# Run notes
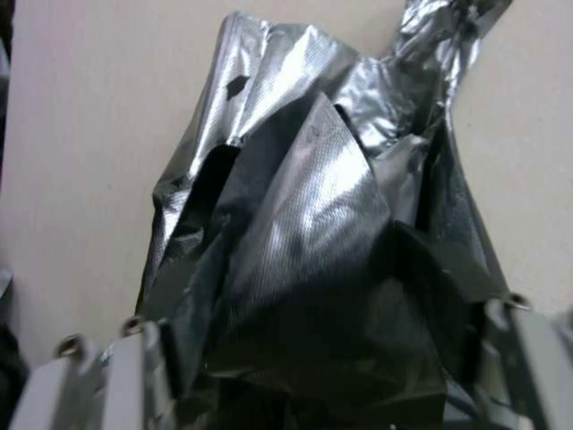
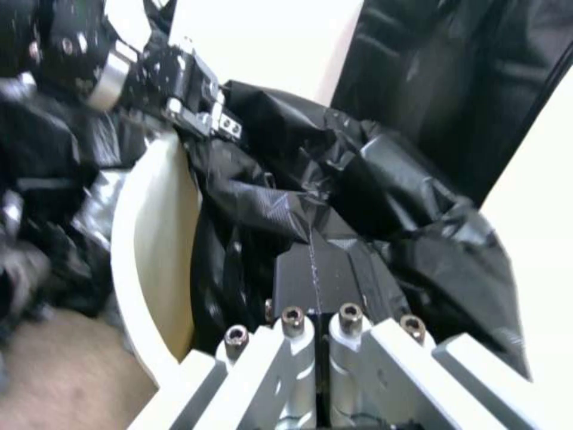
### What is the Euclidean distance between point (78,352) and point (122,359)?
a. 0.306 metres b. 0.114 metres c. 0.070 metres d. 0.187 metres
c

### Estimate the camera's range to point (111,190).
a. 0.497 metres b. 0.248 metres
a

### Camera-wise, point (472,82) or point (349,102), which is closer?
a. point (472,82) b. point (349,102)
a

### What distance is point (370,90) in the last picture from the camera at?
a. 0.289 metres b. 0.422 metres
b

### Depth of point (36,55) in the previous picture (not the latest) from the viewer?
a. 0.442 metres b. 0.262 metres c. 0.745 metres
a

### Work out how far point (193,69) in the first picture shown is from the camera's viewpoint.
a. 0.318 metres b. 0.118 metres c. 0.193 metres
a

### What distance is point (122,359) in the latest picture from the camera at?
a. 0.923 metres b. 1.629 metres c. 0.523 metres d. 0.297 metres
c

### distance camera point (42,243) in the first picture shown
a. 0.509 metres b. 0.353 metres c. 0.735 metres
a

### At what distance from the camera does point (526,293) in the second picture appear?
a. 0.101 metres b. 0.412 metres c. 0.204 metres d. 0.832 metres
b

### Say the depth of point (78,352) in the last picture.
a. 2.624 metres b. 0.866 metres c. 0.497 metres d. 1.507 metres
c

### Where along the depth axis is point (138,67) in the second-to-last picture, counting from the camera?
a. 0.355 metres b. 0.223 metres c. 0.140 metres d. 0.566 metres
a

